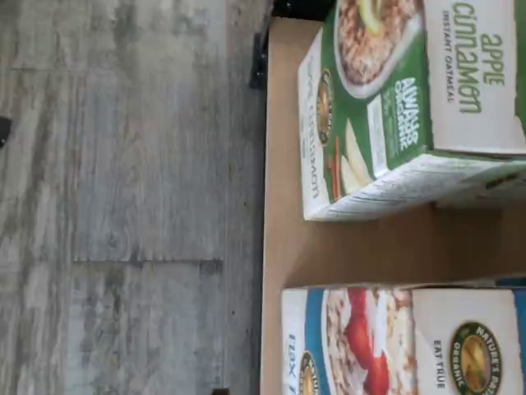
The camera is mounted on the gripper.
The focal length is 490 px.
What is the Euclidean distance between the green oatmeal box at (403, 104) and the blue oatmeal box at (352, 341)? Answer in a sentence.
The distance from the green oatmeal box at (403, 104) to the blue oatmeal box at (352, 341) is 11.0 cm.

